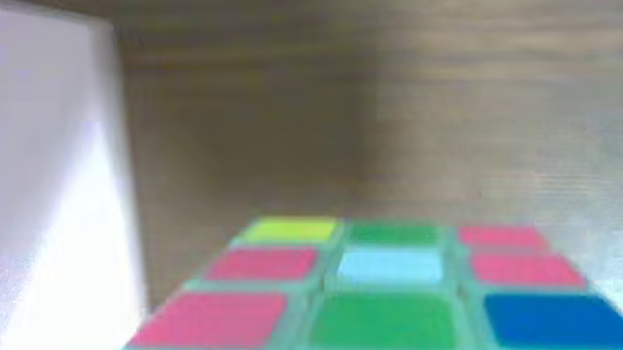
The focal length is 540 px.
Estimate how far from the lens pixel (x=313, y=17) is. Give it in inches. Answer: I'd estimate 6.2 inches.
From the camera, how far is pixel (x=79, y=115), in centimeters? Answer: Pixel (x=79, y=115) sits about 16.6 centimeters away.
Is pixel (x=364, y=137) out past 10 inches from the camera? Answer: no
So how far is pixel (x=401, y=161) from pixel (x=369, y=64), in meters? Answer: Looks like 0.030 meters.
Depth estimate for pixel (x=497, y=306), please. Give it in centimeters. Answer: Depth: 6.4 centimeters.
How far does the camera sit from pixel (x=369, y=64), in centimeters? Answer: I'd say 15.6 centimeters.
